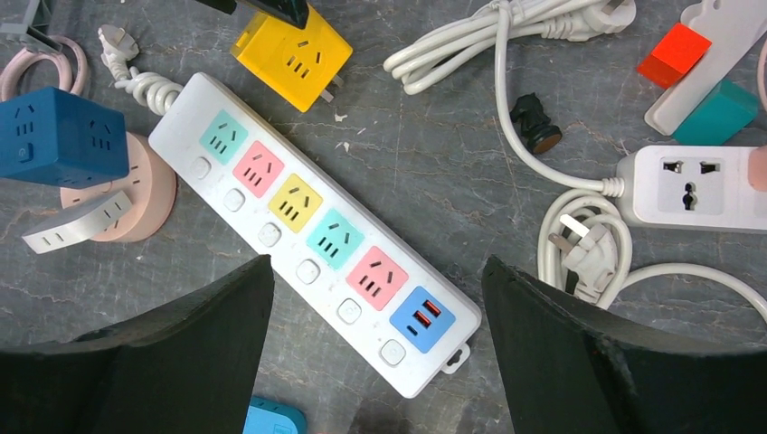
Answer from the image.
Question: If the blue cube at [62, 133] started tipping sideways toward the white plug at [590, 259], which side of the blue cube at [62, 133], right or left as the camera sees it, would need a brace?
Answer: right

Question: From the camera's view, which side of the gripper is the white plug at [590, 259] on, right or left?
Answer: right

Question: Would the centre of the photo get closer to the blue cube at [62, 133] if the blue cube at [62, 133] were nudged slightly rightward?
Answer: yes

